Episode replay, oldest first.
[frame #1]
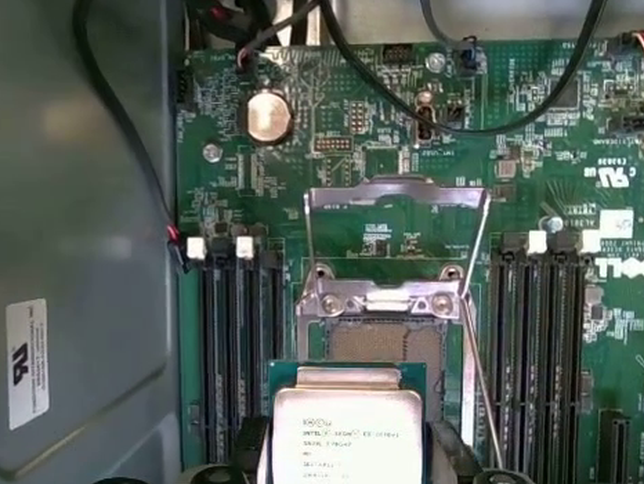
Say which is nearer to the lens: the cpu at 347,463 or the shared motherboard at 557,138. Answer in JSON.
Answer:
{"estimate": "cpu"}
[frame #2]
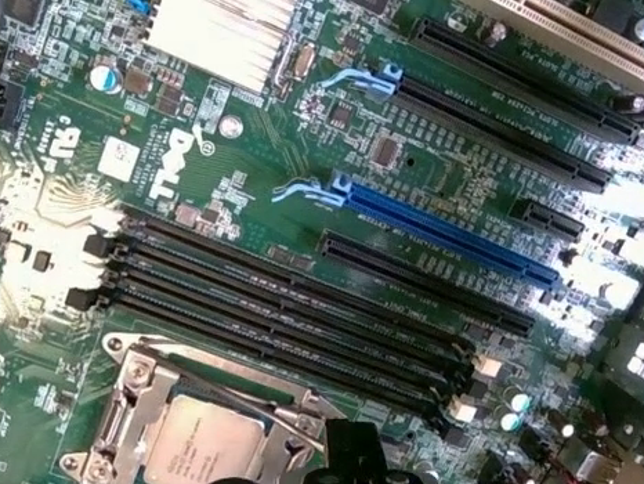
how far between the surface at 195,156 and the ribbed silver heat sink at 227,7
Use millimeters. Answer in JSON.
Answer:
{"estimate_mm": 51}
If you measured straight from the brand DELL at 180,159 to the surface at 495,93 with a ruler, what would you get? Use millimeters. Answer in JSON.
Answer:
{"estimate_mm": 117}
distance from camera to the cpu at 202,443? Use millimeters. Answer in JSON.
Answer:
{"estimate_mm": 208}
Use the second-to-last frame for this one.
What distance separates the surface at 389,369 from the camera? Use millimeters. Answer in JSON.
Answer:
{"estimate_mm": 149}
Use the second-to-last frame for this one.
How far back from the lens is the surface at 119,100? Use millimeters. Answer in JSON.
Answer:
{"estimate_mm": 180}
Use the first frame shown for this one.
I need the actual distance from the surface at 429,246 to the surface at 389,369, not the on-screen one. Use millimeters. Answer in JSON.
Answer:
{"estimate_mm": 93}
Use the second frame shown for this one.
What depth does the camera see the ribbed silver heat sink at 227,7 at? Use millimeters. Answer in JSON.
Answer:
{"estimate_mm": 178}
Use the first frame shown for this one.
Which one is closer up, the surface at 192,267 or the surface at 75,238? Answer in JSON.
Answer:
{"estimate": "surface at 75,238"}
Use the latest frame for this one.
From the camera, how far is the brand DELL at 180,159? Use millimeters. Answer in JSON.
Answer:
{"estimate_mm": 194}
